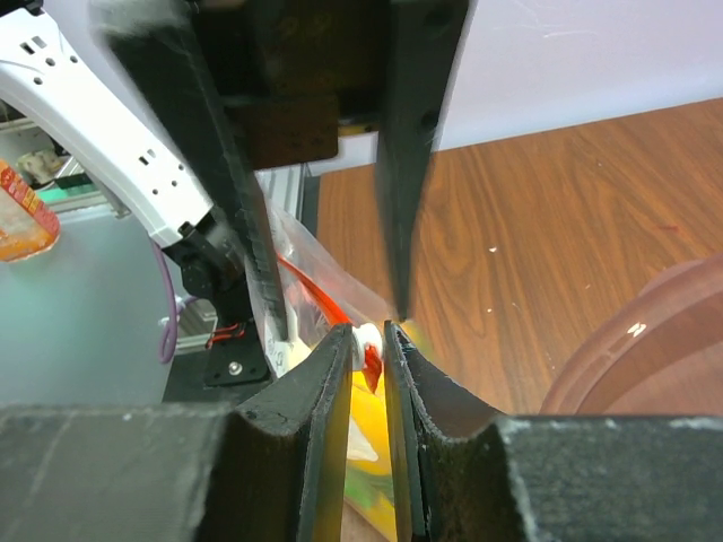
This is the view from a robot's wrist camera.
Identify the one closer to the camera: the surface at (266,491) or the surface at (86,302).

the surface at (266,491)

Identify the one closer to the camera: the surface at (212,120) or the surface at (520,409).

the surface at (212,120)

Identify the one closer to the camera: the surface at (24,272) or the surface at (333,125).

the surface at (333,125)

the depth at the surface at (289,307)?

about 17.7 cm

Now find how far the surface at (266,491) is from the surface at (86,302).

about 66.2 cm

